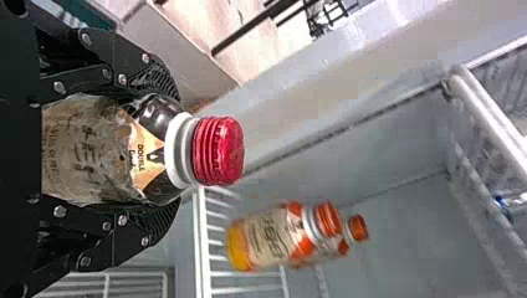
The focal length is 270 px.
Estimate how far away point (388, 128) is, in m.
0.311
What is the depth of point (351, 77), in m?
0.237
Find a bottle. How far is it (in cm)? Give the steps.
Location: (128, 152)
Endpoints: (143, 97), (143, 201)
Apparent size = 201 − 97 = 104 px
Actual size ≈ 5.2 cm
Depth = focal length × actual size ÷ apparent size = 270 × 5.2 ÷ 104 = 13.5 cm
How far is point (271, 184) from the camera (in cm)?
38.8
